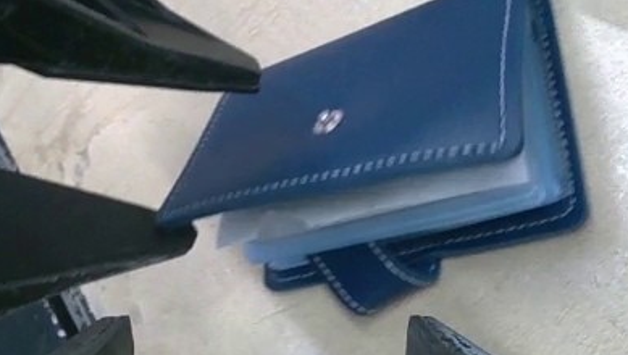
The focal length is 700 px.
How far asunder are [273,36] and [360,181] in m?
0.11

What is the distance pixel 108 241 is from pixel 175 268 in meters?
0.09

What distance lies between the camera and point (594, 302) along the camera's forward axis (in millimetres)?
176

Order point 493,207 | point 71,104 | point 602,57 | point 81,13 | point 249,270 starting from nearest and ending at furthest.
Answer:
1. point 81,13
2. point 493,207
3. point 602,57
4. point 249,270
5. point 71,104

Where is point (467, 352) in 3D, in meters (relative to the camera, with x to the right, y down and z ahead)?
(0.026, 0.030, 0.118)

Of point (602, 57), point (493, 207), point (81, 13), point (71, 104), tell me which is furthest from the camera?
point (71, 104)

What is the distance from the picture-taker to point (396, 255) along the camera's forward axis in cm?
20.1

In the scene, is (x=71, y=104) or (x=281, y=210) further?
(x=71, y=104)

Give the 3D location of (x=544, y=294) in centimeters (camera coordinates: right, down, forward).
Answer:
(5.9, 3.1, 18.3)

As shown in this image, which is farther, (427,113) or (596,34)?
(596,34)

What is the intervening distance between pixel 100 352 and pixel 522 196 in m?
0.10

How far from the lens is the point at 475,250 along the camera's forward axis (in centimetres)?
19.6

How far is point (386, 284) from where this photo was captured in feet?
0.66

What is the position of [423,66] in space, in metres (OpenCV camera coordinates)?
(0.028, -0.028, 0.184)

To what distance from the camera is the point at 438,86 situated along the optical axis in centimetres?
17.6

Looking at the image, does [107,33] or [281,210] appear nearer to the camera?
[107,33]

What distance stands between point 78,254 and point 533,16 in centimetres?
13.2

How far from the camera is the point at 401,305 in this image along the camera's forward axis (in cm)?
20.6

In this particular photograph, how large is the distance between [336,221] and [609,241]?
0.225 feet

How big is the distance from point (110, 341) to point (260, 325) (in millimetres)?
117

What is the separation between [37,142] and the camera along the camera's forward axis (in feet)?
1.14

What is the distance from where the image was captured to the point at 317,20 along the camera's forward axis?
0.26 metres

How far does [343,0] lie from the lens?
0.25 metres
